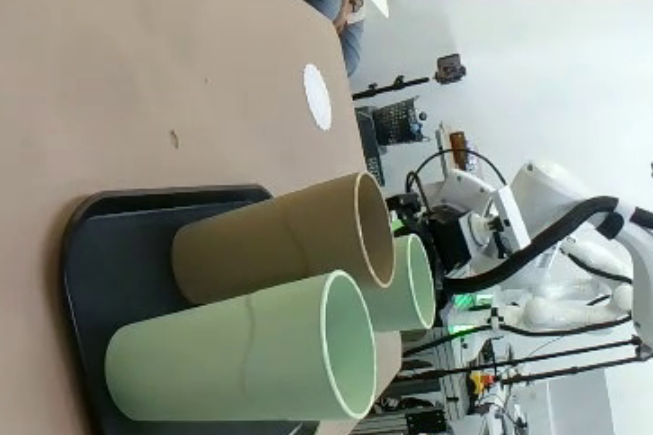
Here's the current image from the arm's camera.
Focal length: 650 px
Query: Looking at the mint cup seen at [286, 353], how wide is it? Tell me briefly.
Result: Best guess: 7.1 cm.
Query: Need the farther of the tan cup seen at [330, 227] and the mint cup seen at [286, 353] from the camera. Answer in a sentence.
Result: The tan cup, it's more distant.
Query: Compute the real length of the mint cup seen at [286, 353]. Answer in a sentence.
Result: I'd guess 17.0 cm.
